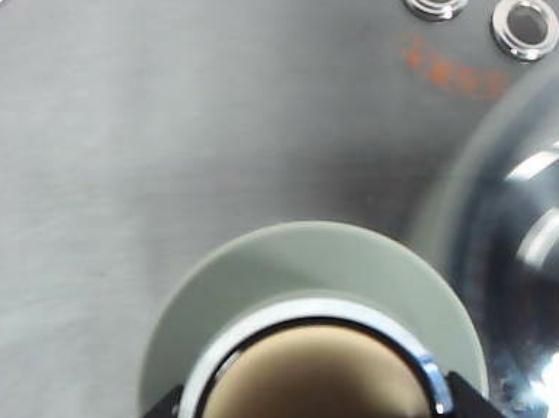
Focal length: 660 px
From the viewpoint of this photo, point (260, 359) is 4.0 inches away.
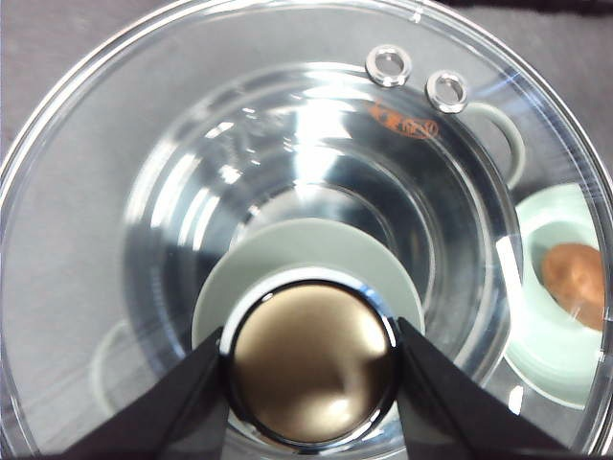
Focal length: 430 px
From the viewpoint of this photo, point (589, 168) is 6.4 inches away.
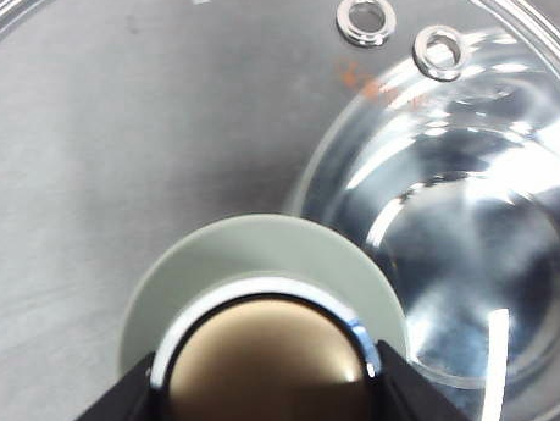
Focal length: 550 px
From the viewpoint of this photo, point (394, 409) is 3.8 inches away.
